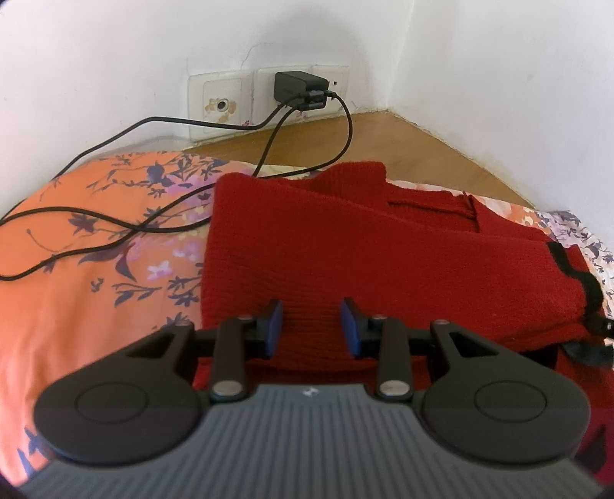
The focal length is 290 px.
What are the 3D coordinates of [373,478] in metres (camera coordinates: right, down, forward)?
(0.011, 0.041, 0.035)

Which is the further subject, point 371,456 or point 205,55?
point 205,55

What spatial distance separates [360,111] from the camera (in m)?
0.51

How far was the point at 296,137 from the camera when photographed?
1.287ft

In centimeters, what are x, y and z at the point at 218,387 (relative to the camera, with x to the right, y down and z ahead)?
(-2.3, 3.6, 6.1)

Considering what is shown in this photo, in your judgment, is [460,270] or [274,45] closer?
[460,270]

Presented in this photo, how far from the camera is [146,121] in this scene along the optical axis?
8.64 inches

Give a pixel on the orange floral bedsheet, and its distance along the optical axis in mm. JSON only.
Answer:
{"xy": [77, 276], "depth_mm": 168}

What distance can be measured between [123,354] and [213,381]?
0.03m

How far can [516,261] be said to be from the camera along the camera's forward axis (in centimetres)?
21.4

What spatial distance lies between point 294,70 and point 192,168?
21.6cm

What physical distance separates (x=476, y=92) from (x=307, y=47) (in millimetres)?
308

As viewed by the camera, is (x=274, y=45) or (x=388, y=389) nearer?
(x=388, y=389)

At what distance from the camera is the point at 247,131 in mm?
369

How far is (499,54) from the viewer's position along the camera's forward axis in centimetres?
33.1

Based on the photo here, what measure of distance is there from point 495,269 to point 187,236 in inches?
10.25

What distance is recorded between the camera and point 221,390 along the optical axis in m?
0.06

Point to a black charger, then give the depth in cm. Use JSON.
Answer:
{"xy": [299, 90], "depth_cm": 31.6}

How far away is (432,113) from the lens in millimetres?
493

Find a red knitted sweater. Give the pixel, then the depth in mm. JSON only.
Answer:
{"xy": [345, 261], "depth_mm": 186}
